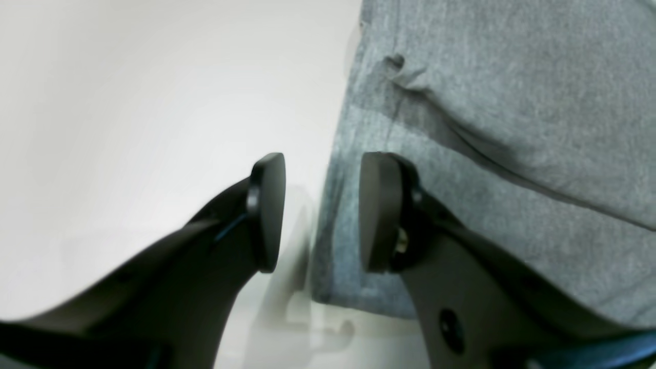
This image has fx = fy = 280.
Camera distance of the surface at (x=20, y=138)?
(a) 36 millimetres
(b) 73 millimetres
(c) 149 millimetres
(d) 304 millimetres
(c)
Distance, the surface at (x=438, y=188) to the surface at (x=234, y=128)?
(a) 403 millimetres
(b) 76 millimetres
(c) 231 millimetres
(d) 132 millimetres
(d)
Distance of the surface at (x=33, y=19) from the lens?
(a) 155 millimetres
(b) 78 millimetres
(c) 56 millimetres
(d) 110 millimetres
(a)
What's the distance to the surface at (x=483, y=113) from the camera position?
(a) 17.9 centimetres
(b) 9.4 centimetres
(a)
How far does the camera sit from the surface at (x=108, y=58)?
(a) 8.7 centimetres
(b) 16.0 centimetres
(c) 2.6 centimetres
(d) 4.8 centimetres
(b)
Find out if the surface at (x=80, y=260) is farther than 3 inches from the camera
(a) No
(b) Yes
(b)
